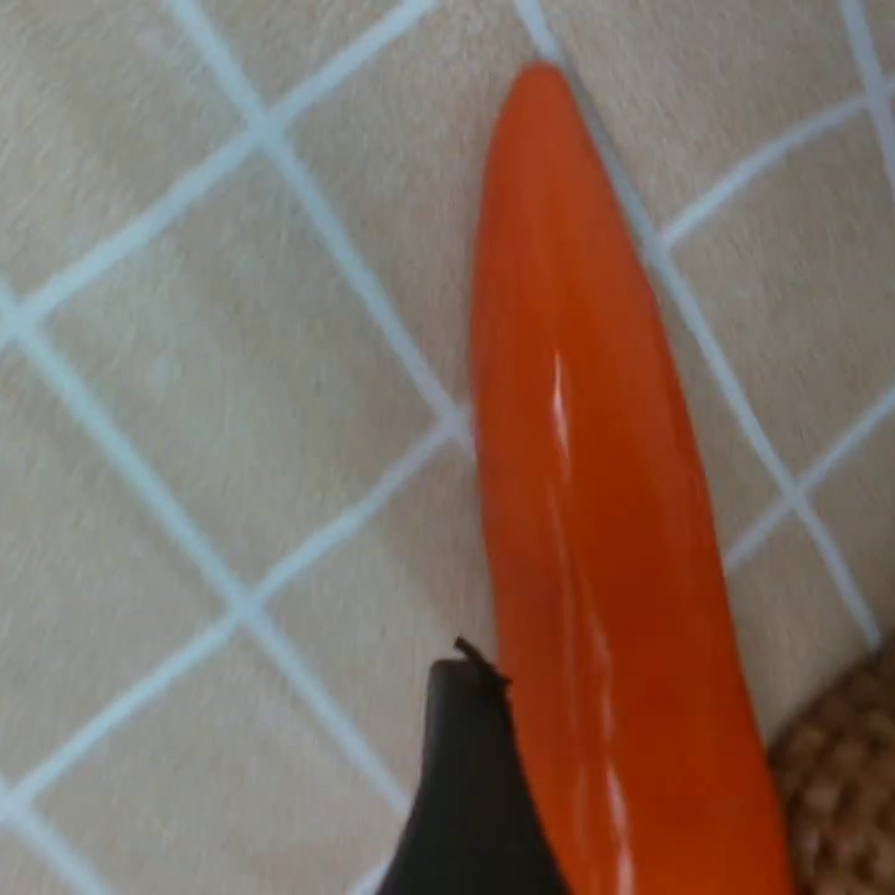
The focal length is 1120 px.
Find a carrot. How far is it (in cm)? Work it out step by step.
Pixel: (574, 436)
Edge pixels: (482, 519), (704, 469)
Span in the image = sqrt((704 - 482)^2 + (519 - 469)^2) = 228 px
Actual span: about 3.2 cm
Distance = focal length * actual span / span in the image = 1120 * 3.2 / 228 = 15.7 cm
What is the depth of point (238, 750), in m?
0.16
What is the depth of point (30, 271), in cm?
14.1
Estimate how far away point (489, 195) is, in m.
0.15
